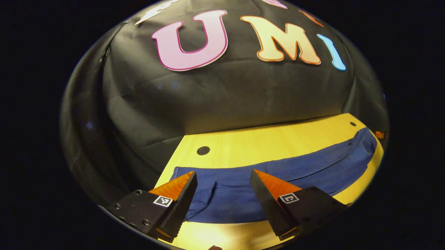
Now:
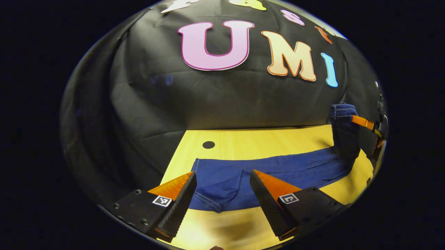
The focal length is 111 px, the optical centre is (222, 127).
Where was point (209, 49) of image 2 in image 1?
[184, 47]
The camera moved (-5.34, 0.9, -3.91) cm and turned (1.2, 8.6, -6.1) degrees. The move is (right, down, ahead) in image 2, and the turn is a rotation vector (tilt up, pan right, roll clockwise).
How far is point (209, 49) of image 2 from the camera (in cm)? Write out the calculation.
Match in image 1: (184, 47)
Lens distortion: too large to triangulate
Depth by eye: about 19.8 cm
